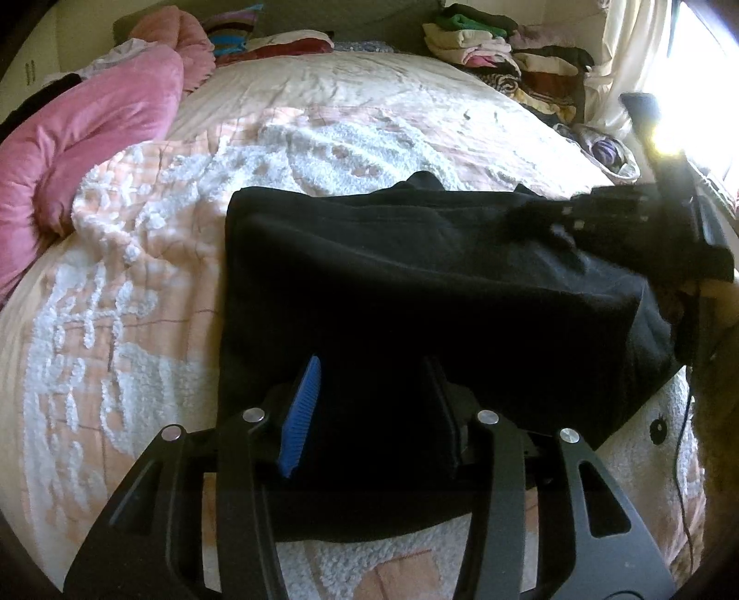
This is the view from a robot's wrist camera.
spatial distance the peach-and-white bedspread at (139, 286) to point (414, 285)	7.6 inches
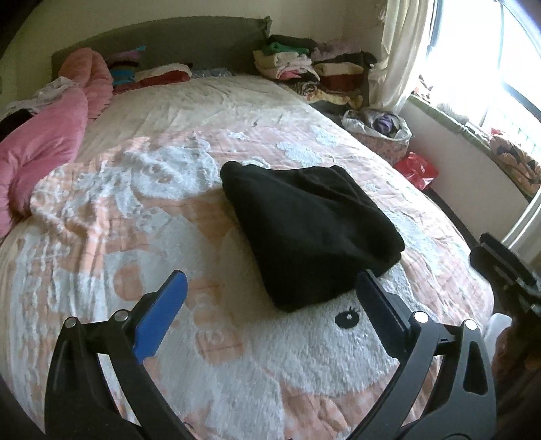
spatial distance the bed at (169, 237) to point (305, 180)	8.8 inches
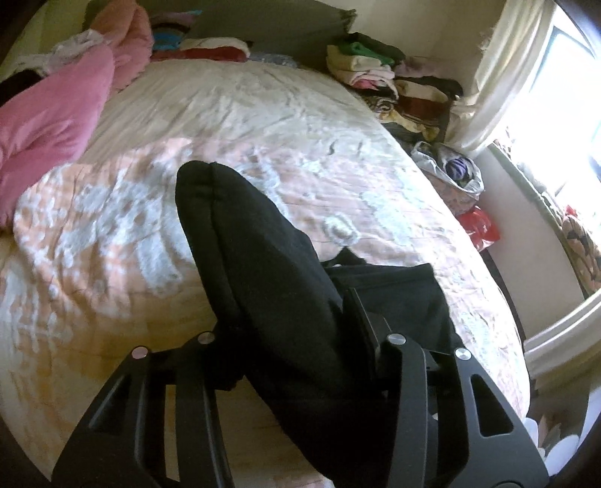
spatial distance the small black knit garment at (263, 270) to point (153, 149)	14.9 inches
